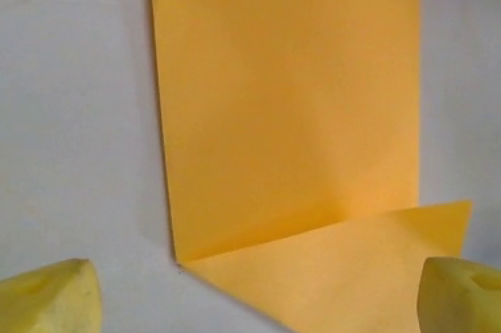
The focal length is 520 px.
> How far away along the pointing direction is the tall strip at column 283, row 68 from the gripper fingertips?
Approx. 7.2cm.
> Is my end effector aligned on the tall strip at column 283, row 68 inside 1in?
Yes.
